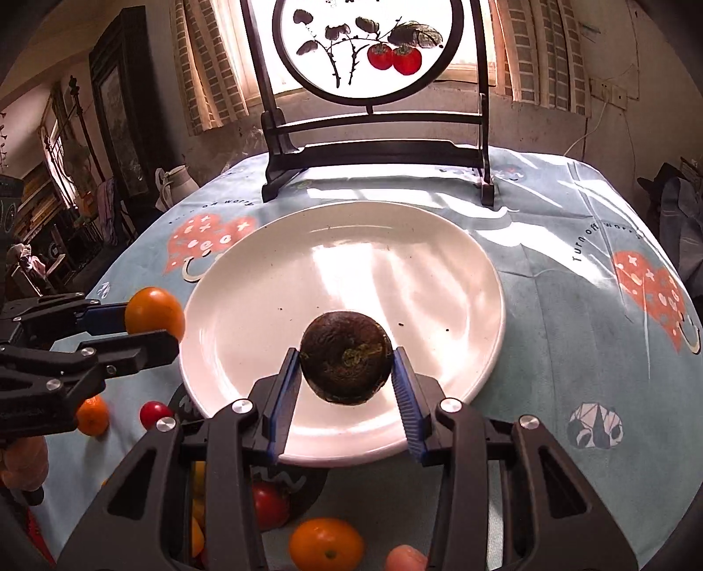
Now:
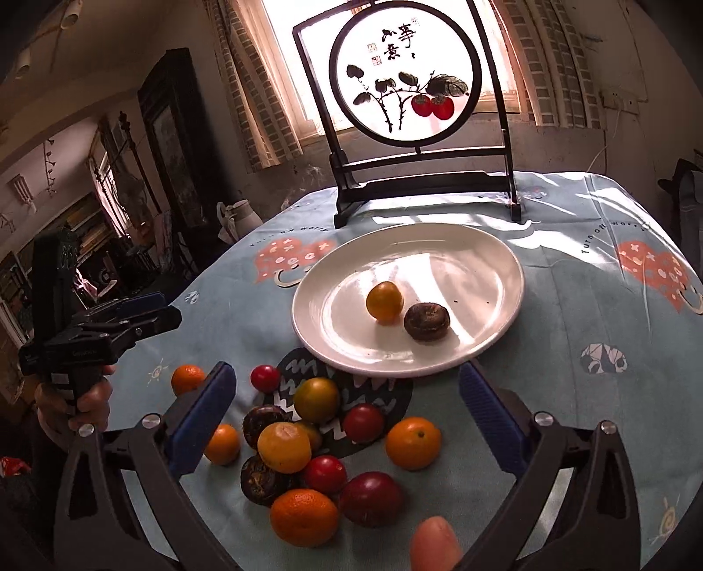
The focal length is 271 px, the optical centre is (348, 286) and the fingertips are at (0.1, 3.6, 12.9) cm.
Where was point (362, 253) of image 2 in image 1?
[283, 241]
